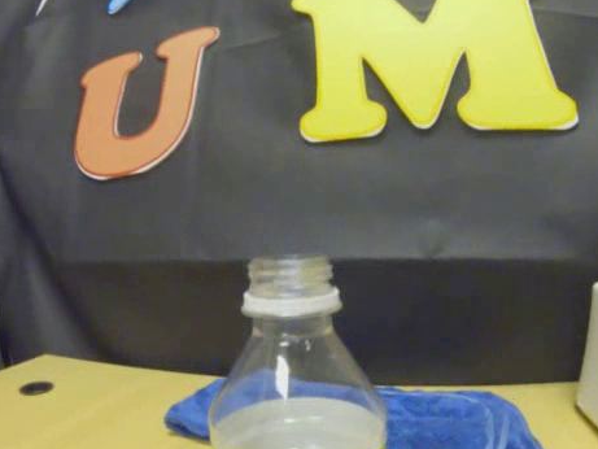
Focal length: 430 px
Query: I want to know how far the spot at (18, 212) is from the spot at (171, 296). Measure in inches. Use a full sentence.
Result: Between the spot at (18, 212) and the spot at (171, 296), the distance is 19.8in.
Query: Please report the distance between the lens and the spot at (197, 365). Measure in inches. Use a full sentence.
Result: The camera sees the spot at (197, 365) at a depth of 23.2in.
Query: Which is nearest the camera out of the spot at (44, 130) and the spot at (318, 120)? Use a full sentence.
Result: Weighing the spot at (44, 130) against the spot at (318, 120) for camera distance, the nearer is the spot at (318, 120).
